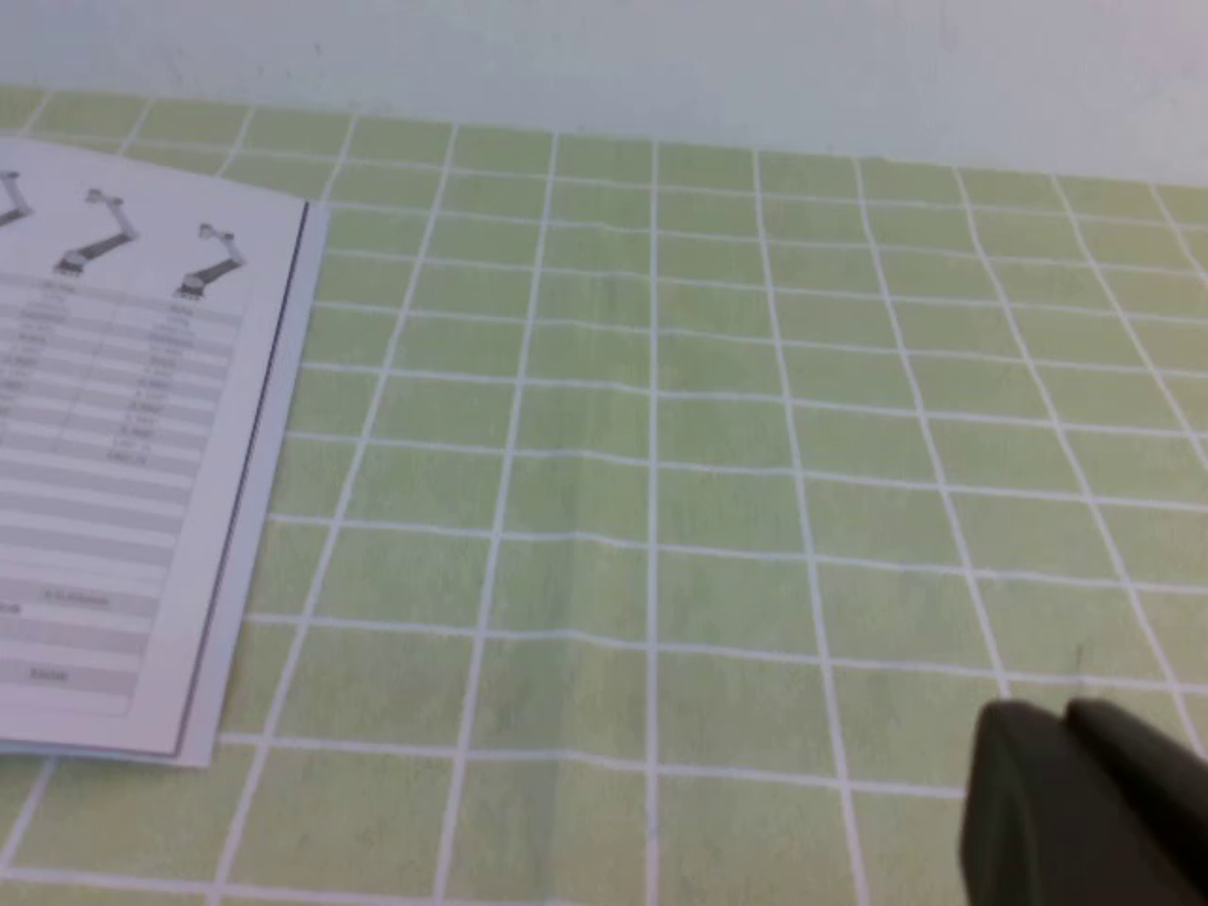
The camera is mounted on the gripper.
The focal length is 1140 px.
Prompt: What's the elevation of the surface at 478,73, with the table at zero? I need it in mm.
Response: 24 millimeters

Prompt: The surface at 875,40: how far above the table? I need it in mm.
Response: 58 millimeters

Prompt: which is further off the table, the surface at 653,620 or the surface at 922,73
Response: the surface at 922,73

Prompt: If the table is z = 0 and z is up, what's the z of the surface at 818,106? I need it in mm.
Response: 24 millimeters

